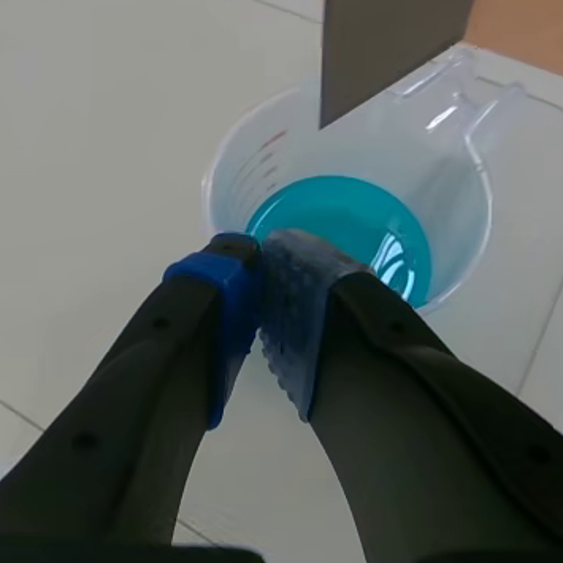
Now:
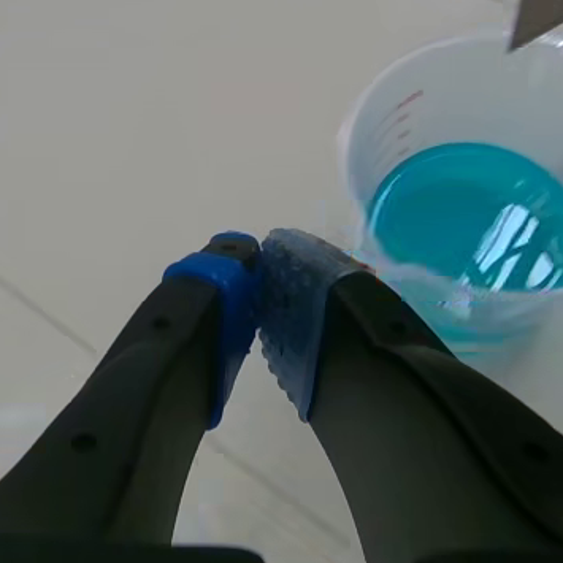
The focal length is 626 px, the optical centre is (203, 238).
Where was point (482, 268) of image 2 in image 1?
hidden
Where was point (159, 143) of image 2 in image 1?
[47, 179]
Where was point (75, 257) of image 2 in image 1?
out of view
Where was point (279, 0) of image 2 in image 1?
[159, 36]
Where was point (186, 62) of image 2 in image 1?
[70, 98]
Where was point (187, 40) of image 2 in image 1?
[71, 76]
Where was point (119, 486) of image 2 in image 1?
on the gripper
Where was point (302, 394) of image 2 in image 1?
on the gripper
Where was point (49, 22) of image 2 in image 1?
out of view
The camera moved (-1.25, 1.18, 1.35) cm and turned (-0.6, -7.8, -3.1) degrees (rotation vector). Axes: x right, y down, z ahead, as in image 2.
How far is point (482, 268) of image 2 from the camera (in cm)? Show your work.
Same point in image 1: hidden, so can't triangulate
Estimated depth ≈ 24.1 cm
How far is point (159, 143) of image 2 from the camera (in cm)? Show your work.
Same point in image 1: (47, 179)
Lens distortion: small
Corrected for the turn = (47, 179) rotated by (0.6, 7.8, 3.1) degrees = (138, 168)
Disparity in y = 168 - 143 = 25 px
Pixels from centre = 168 - 238 = -70 px
Depth = (focal length · move down - pixels from centre · move ahead) / disparity = (626 · 1.18 - (-70) · 1.35) / 25 = (738.68 - (-94.5)) / 25 = 833.18 / 25 = 33.3 cm
